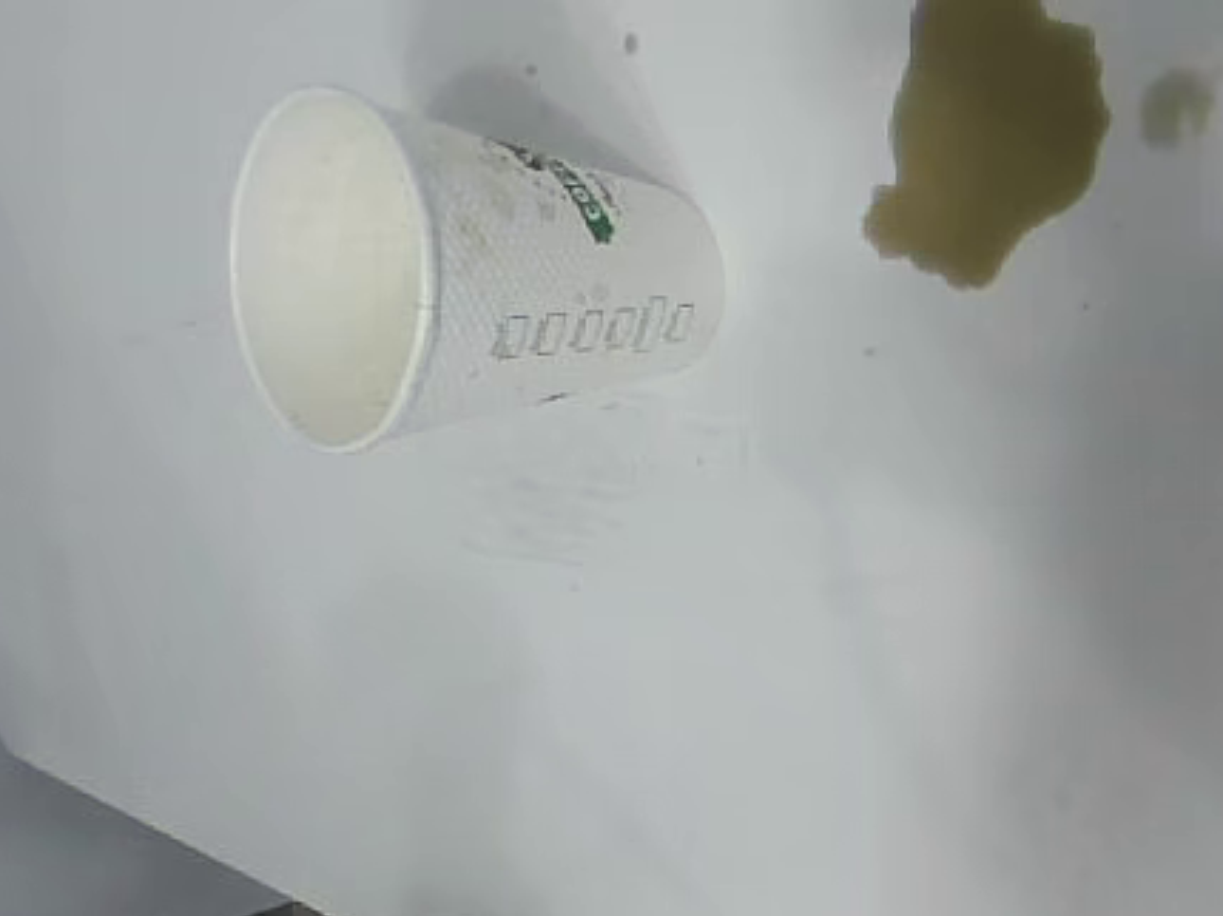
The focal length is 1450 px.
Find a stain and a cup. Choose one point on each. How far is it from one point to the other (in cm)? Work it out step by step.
Stain: pixel (1002, 120), depth ≈ 36.5 cm
Cup: pixel (428, 271), depth ≈ 33.2 cm
Offset in the image plane ≈ 14.2 cm
Depth offset = 36.5 - 33.2 = 3.3 cm
Distance = sqrt(offset in the image plane^2 + depth offset^2) = sqrt(14.2^2 + 3.3^2) = 14.6 cm
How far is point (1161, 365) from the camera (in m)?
0.352
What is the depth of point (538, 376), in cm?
38.2
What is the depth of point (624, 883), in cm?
50.1
